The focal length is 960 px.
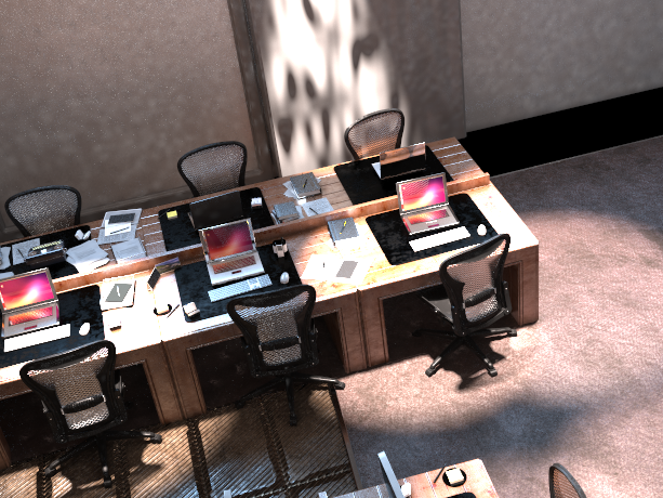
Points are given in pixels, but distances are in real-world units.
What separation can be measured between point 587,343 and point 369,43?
3415 millimetres

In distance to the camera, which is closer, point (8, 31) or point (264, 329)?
point (264, 329)

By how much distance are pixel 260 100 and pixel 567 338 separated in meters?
3.71

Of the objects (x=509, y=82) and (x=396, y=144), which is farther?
(x=509, y=82)

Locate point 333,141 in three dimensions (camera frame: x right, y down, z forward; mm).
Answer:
(22, -1025, 9115)

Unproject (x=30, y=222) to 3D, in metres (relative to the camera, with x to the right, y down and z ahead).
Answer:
(-2.41, -0.21, 7.80)

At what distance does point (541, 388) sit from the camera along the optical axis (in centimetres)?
671

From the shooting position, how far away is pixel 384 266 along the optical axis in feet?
22.5

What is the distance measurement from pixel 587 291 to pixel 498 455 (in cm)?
184

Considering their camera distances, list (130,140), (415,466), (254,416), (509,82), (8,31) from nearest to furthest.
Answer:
(415,466)
(254,416)
(8,31)
(130,140)
(509,82)

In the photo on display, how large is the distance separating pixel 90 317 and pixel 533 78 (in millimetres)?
5230

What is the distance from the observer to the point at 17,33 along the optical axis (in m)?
8.16

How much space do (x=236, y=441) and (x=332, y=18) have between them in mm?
3846

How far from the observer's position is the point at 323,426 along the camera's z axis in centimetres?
669

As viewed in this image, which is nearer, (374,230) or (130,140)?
(374,230)

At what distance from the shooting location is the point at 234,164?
808 centimetres

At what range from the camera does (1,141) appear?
8.65 metres

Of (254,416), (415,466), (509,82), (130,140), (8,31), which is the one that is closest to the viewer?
(415,466)

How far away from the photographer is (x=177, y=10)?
840 centimetres

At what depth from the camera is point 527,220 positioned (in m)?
8.38

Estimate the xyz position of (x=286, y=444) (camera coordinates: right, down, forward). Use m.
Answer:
(-0.31, 1.33, 6.59)

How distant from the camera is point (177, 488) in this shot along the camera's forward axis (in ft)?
20.9

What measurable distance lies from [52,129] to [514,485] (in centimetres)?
520
